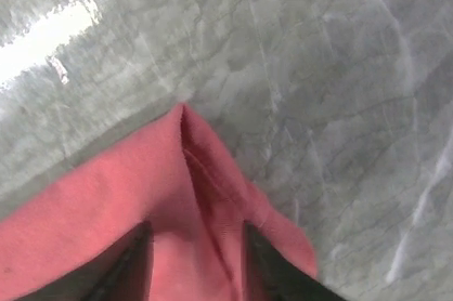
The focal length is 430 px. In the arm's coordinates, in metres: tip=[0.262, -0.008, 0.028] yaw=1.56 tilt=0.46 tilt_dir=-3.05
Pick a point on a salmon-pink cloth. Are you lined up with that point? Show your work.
Salmon-pink cloth: pixel (171, 175)
Spot straight below the gripper: (198, 216)
Gap right in the image ≈ -0.010 m
Gap up in the image ≈ 0.017 m
Image right, in the arm's axes = (cos(yaw), sin(yaw)) = (cos(1.56), sin(1.56)) = (0.011, 1.000)
Image up, in the arm's axes = (-sin(yaw), cos(yaw)) = (-1.000, 0.011)
Move = gap right × image right + gap up × image up = -0.010 × (0.011, 1.000) + 0.017 × (-1.000, 0.011) = (-0.017, -0.010) m
Target = tip + move = (0.262, -0.008) + (-0.017, -0.010) = (0.245, -0.018) m
Distance to move = √((-0.017)² + (-0.010)²) = 0.01972 m
Lined up (within 0.02 m)? 0.01972 < 0.02, so yes
